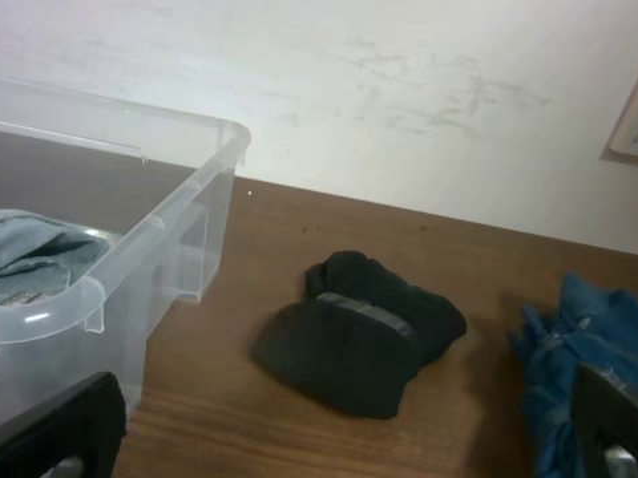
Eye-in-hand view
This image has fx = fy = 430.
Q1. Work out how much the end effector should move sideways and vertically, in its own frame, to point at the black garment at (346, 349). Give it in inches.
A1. Right 0.4 inches and down 4.8 inches

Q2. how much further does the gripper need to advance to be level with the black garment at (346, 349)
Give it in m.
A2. 0.166 metres

